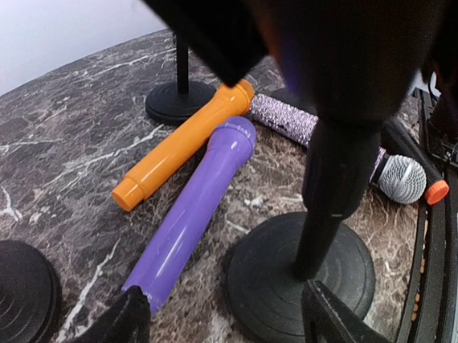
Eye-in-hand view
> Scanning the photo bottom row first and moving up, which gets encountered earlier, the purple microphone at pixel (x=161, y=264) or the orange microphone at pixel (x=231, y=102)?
the purple microphone
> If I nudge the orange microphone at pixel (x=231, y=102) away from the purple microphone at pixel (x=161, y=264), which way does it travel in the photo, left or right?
right
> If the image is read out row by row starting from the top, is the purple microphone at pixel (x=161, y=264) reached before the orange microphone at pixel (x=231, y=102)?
no
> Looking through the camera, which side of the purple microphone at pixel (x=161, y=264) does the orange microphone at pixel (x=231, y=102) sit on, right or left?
right
